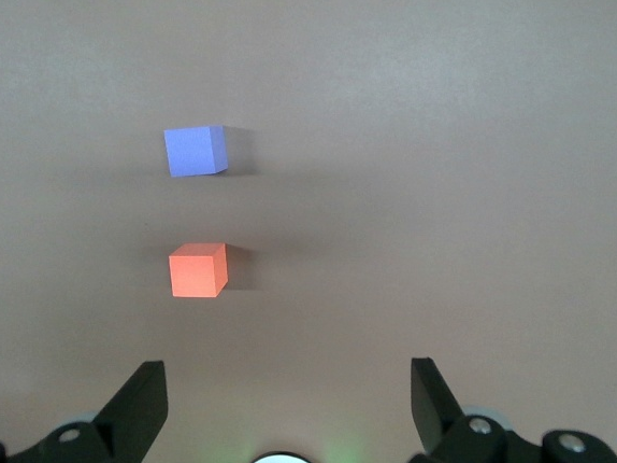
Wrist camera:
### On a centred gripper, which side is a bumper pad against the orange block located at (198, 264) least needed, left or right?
Right.

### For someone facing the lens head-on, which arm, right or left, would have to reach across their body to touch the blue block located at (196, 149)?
Left.

